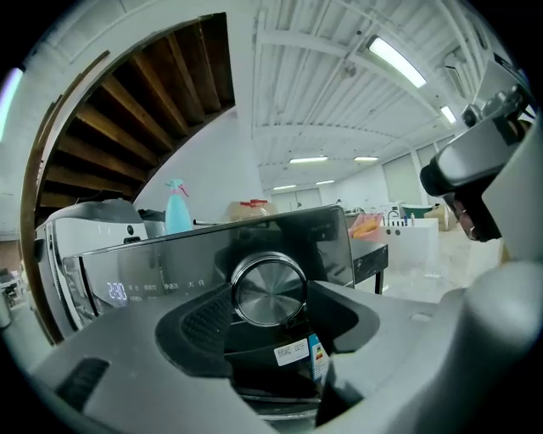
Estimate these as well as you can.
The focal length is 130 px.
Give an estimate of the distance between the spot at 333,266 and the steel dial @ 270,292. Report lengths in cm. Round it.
8 cm

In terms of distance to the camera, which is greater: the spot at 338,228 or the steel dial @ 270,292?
The spot at 338,228

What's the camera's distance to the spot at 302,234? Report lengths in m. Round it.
0.12 m

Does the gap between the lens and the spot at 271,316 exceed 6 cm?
Yes

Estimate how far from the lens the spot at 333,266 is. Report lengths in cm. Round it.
13 cm

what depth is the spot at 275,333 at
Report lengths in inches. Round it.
4 in

